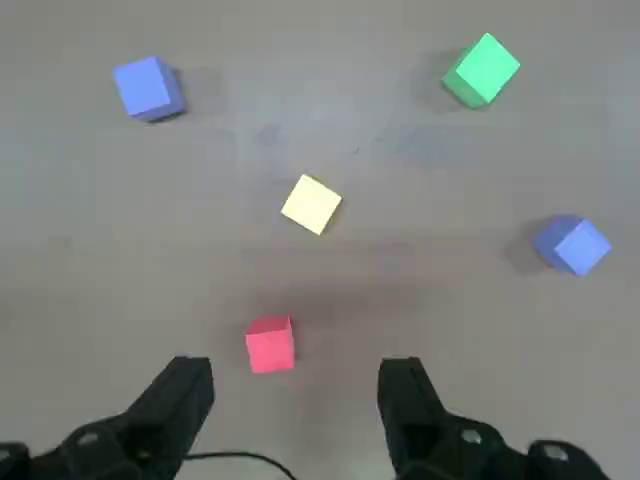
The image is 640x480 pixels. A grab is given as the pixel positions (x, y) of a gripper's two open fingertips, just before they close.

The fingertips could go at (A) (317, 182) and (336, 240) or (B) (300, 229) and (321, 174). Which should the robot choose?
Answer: B

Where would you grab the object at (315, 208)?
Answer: [[286, 188], [336, 217]]

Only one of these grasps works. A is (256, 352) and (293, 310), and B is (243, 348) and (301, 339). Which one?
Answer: B

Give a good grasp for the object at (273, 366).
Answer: [[245, 347], [298, 338]]

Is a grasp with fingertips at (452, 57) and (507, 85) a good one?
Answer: Yes

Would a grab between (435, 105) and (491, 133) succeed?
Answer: No

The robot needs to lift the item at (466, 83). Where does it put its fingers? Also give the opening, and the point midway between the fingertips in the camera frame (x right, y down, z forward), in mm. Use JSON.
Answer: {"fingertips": [[455, 52], [500, 94]], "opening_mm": 83, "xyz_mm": [208, -230, 517]}

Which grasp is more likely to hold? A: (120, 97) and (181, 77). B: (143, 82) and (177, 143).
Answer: A

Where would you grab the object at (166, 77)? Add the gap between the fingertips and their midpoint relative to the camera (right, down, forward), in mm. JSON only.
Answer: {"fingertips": [[144, 57], [161, 125]], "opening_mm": 89, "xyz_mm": [-229, -206, 519]}

